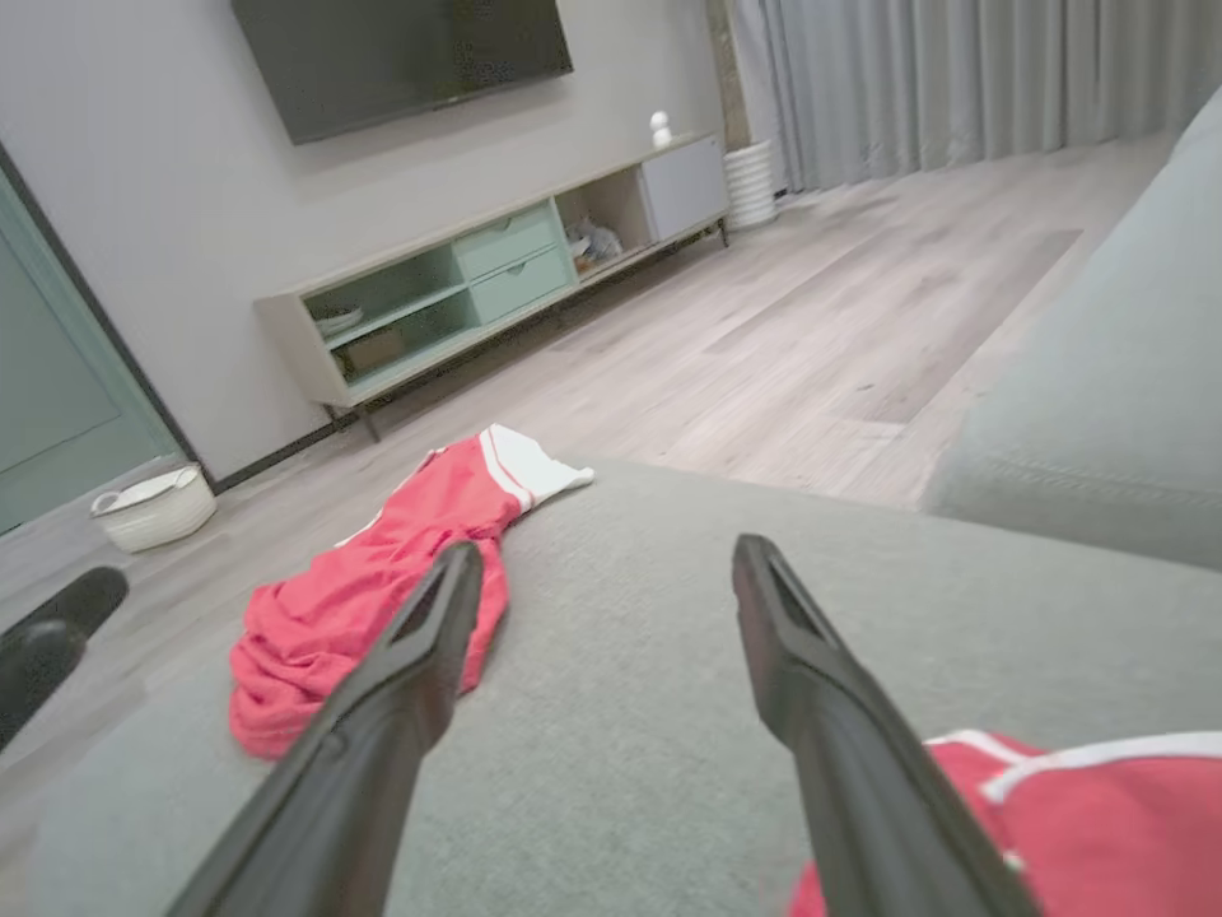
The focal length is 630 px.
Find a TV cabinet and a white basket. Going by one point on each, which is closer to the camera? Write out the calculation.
TV cabinet: at (495, 280), depth ≈ 221.8 cm
White basket: at (155, 508), depth ≈ 181.3 cm
Depths: 181.3 < 221.8
Closer to the camera: white basket
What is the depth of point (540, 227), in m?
2.279
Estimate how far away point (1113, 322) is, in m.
0.513
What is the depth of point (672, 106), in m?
3.011
